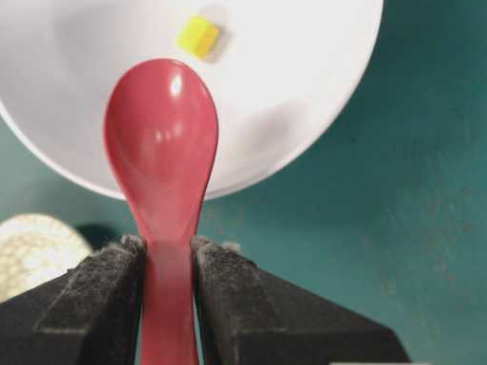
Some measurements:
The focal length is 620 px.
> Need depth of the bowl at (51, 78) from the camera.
It's roughly 26 centimeters from the lens.
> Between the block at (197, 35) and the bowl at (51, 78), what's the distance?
Just about 6 centimeters.
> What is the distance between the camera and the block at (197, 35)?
26 centimeters from the camera.
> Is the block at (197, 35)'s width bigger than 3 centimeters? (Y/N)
N
